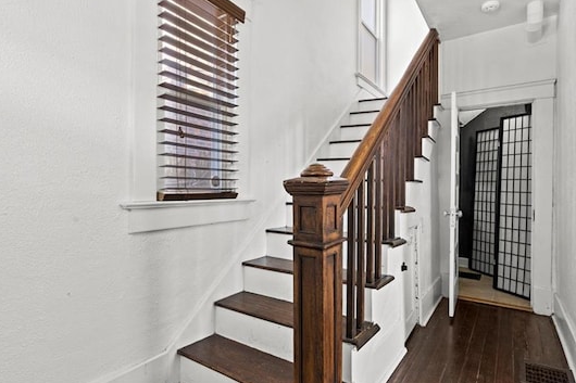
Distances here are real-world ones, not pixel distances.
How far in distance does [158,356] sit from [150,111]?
4.11ft

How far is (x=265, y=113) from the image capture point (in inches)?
101

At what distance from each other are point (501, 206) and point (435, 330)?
7.02 feet

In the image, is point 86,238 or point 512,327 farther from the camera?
point 512,327

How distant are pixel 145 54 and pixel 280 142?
1210 millimetres

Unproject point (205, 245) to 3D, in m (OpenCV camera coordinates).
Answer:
(-0.48, 0.32, 2.14)

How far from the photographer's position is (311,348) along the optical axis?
1391 mm

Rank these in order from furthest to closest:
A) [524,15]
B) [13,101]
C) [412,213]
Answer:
1. [524,15]
2. [412,213]
3. [13,101]

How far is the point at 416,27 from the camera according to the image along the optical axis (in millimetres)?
5352

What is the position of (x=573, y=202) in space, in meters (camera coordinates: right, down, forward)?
(1.84, 0.07, 2.21)

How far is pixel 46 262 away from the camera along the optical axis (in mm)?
1477

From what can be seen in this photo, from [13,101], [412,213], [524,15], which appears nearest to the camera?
[13,101]

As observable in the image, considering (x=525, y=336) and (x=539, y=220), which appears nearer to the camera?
(x=525, y=336)

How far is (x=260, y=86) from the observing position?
2.50 m

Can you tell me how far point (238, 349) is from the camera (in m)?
1.98

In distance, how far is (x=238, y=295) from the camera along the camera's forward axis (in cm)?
230

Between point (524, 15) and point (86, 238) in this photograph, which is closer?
point (86, 238)

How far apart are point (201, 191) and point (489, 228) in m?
3.99

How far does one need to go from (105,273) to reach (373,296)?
1286mm

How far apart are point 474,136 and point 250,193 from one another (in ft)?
12.6

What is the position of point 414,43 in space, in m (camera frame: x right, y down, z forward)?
(1.96, -2.28, 5.38)

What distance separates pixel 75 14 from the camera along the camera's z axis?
1.54 m

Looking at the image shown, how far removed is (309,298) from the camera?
1388mm
